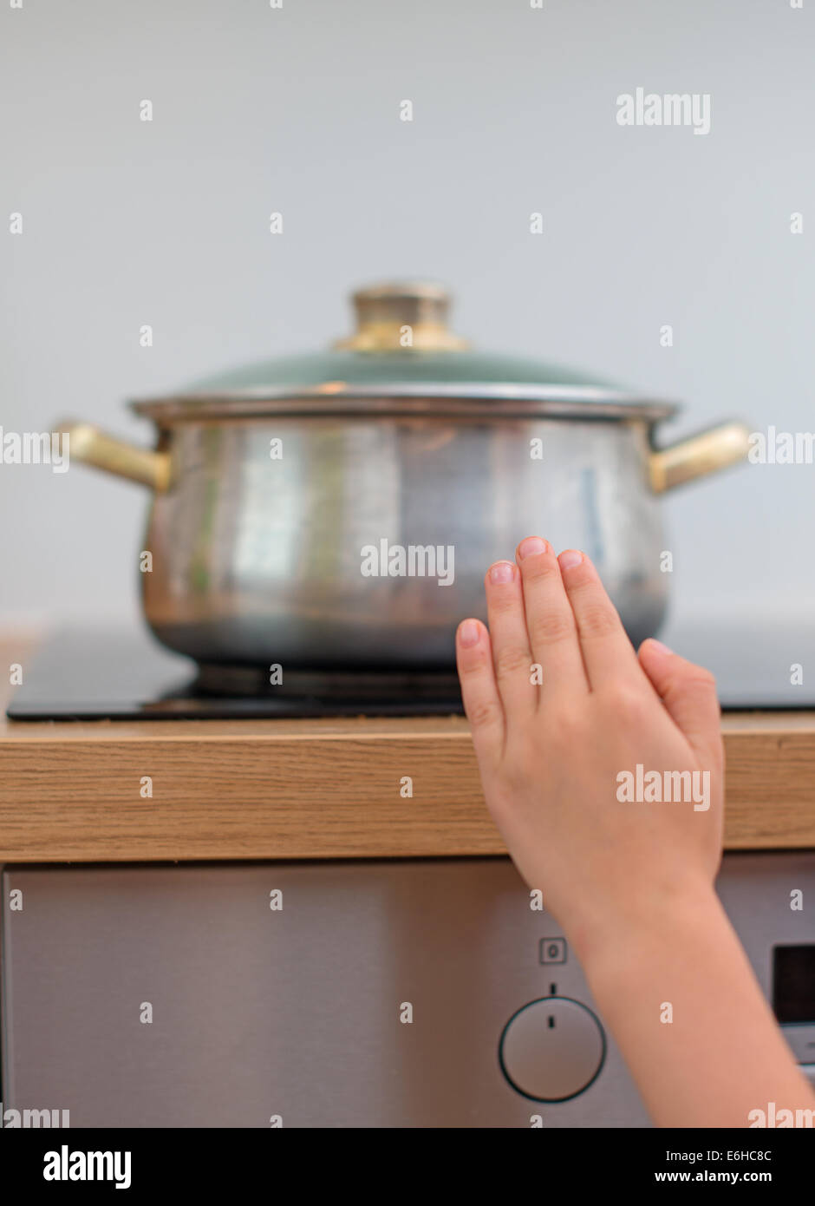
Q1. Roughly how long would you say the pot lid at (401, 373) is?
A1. 21.6 centimetres

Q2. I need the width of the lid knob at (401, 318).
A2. 3.9 centimetres

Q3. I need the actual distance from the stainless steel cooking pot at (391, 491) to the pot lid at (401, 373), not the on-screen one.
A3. 4.8 centimetres

